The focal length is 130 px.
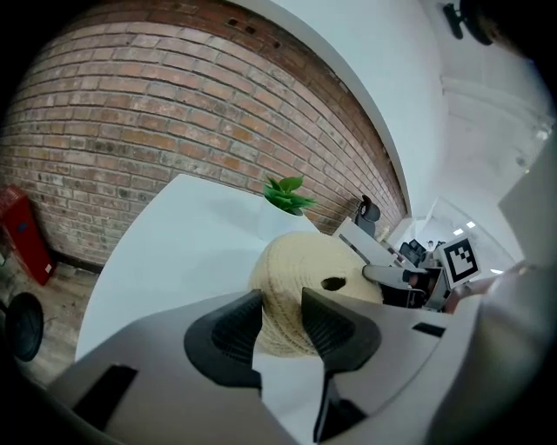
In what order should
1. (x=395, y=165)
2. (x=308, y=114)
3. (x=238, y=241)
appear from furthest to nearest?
1. (x=395, y=165)
2. (x=308, y=114)
3. (x=238, y=241)

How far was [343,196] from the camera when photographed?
0.89 metres

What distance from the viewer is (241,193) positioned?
1.736 feet

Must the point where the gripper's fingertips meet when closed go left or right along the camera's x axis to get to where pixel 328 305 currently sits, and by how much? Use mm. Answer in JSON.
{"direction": "right", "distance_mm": 21}

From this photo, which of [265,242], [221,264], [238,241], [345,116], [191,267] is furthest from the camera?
[345,116]

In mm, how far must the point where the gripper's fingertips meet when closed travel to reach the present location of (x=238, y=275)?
134

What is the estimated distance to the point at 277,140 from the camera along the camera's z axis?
0.51m

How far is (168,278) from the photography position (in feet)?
0.47

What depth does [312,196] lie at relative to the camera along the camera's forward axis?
77.3 centimetres

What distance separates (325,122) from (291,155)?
24.8 centimetres

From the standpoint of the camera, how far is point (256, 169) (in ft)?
1.80

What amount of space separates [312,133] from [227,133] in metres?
0.38

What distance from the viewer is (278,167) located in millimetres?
584

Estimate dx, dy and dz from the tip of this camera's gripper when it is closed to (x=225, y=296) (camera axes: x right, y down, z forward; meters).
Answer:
(-0.045, -0.004, -0.031)

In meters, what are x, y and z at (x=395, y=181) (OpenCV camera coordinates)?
(1.220, -0.460, 1.092)

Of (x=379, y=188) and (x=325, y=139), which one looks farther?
(x=379, y=188)

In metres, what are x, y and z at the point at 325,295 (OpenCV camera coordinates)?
(0.032, 0.051, 0.084)

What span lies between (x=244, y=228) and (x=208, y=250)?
0.423ft

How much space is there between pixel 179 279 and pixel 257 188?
51.4cm

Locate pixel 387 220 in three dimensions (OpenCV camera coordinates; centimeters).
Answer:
(155.8, -6.1, 159.8)

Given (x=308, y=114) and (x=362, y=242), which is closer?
(x=308, y=114)

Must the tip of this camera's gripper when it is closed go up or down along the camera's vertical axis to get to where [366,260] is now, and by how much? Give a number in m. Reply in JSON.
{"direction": "down", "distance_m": 0.143}

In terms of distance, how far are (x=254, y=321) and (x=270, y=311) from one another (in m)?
0.02

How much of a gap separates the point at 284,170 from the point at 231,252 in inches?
19.23

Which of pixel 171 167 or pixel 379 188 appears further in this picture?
pixel 379 188

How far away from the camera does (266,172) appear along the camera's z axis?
0.58m

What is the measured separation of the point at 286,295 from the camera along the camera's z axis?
10.1 centimetres
